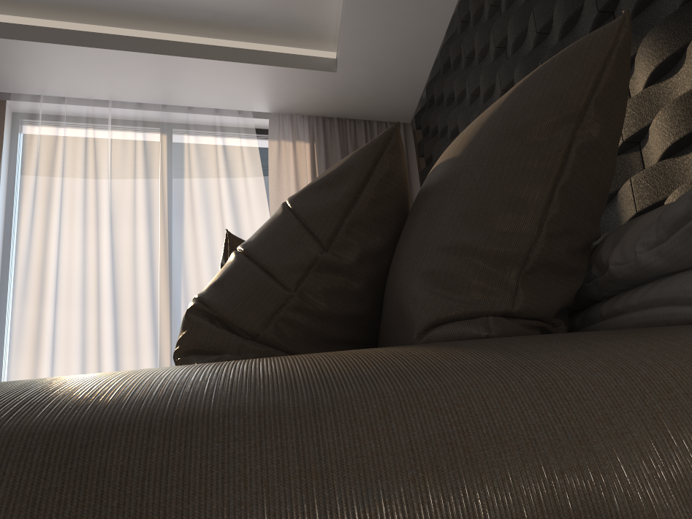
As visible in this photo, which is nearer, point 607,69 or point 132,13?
point 607,69

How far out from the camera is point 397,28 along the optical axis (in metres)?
3.31

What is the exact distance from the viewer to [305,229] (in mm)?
1100

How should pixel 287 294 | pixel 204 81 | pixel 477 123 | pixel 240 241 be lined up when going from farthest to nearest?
pixel 204 81, pixel 240 241, pixel 287 294, pixel 477 123

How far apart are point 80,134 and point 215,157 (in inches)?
29.5

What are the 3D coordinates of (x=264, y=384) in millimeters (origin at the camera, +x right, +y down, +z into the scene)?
(-60, 93, 491)

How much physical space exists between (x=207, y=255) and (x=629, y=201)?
2733 millimetres

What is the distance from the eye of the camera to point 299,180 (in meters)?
4.05

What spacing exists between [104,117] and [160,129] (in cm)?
32

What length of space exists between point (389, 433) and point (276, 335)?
660 mm

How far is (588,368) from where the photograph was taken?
0.48 metres

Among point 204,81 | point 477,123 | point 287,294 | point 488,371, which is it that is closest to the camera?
point 488,371

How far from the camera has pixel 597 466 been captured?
0.40 m

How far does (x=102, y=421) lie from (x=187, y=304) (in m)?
3.40

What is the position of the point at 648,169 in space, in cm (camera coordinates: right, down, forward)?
(76, -23, 154)

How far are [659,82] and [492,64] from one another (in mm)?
1261

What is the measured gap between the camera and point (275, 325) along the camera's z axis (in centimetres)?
107

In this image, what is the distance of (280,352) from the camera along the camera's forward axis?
1.06 metres

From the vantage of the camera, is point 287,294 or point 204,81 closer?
point 287,294

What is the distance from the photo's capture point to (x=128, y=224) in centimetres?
375

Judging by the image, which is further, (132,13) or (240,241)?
(132,13)

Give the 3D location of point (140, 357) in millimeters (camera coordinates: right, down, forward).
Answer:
(-1106, 533, 3651)

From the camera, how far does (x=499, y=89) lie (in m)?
2.58
